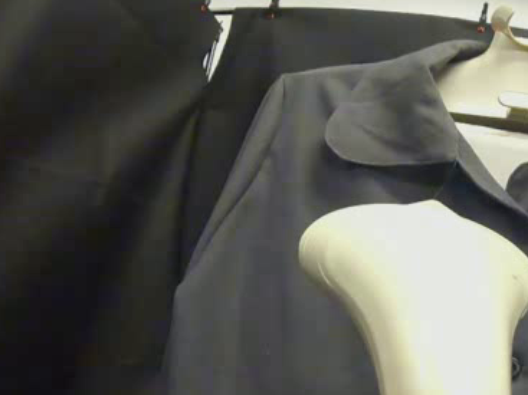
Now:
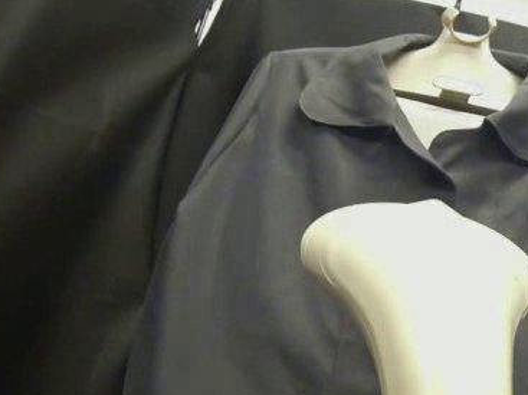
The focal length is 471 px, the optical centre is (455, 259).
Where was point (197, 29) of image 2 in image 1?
[205, 64]
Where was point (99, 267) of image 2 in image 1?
[123, 329]
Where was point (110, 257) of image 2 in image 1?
[133, 317]
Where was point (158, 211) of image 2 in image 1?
[184, 262]
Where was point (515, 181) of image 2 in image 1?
out of view
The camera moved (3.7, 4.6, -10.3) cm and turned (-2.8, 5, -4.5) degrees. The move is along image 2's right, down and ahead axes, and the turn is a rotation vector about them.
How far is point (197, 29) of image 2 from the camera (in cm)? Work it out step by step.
Match in image 1: (205, 64)
Lens distortion: too large to triangulate
Depth ≈ 109.3 cm
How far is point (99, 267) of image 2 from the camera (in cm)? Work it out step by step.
Match in image 1: (123, 329)
Lens distortion: too large to triangulate
Depth ≈ 78.4 cm
